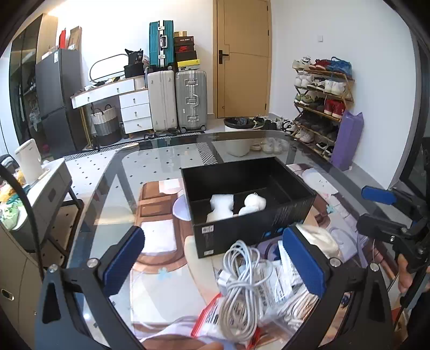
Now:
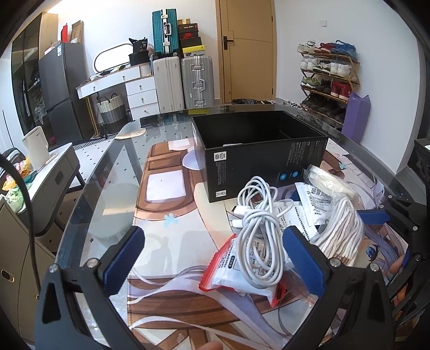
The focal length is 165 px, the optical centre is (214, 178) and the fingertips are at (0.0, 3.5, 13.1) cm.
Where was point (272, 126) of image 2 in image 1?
[263, 172]
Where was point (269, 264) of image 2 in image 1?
[246, 323]
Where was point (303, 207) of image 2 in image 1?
[283, 267]
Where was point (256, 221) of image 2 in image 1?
[236, 291]
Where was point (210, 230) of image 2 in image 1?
[199, 287]
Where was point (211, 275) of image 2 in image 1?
[199, 327]
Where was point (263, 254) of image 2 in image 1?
[242, 313]
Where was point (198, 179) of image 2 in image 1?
[188, 231]
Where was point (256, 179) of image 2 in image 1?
[240, 243]
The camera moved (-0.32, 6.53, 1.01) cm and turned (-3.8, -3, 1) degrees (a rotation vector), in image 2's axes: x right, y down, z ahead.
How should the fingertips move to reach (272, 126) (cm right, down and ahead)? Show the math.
In image 1: (263, 172)
Lens distortion: too large to triangulate
Depth: about 28.8 cm
Right of the camera: about 11.1 cm
Down from the camera: about -9.9 cm
Offset = (right, down, depth) - fingertips = (11.1, -9.9, 28.8) - (0.0, 3.5, 13.1) = (11.1, -13.4, 15.7) cm
Would closing now pinch that exact spot? no
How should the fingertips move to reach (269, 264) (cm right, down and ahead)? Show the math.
In image 1: (246, 323)
Lens distortion: too large to triangulate
Depth: about 11.2 cm
Right of the camera: about 4.3 cm
Down from the camera: about 6.7 cm
Offset = (right, down, depth) - fingertips = (4.3, 6.7, 11.2) - (0.0, 3.5, 13.1) = (4.3, 3.2, -1.9) cm
Would closing now pinch that exact spot? no
